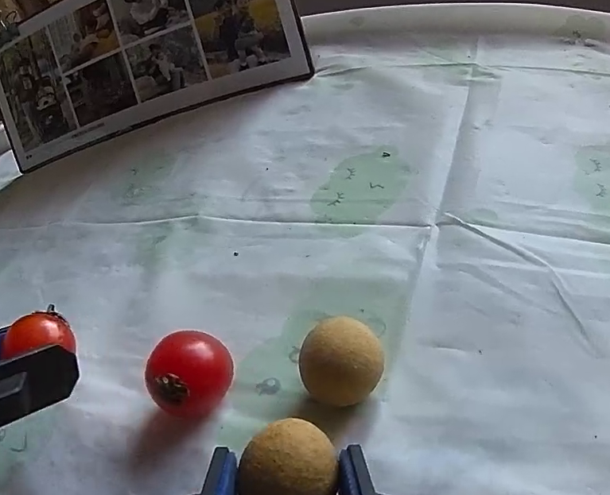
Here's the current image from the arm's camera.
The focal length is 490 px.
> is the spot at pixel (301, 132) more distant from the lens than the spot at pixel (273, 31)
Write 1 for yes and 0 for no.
0
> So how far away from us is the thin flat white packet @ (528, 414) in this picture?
Not visible
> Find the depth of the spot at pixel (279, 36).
Approx. 36.8 cm
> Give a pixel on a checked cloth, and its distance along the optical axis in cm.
Not in the image
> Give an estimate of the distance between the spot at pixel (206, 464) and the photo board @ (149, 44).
Approx. 35.3 cm
